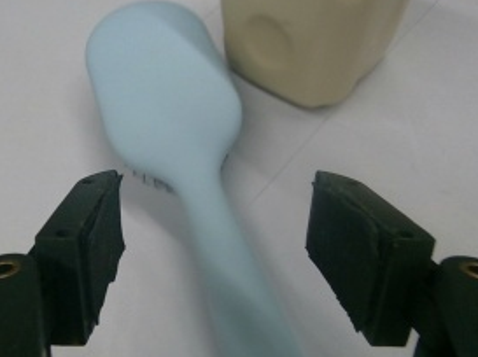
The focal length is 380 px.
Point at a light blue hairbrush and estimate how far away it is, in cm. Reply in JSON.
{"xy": [165, 93], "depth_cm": 18.7}
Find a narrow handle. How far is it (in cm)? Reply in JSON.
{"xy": [261, 352], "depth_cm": 12.5}
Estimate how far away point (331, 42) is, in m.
0.172
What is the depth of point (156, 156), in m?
0.179
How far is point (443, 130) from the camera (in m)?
0.202
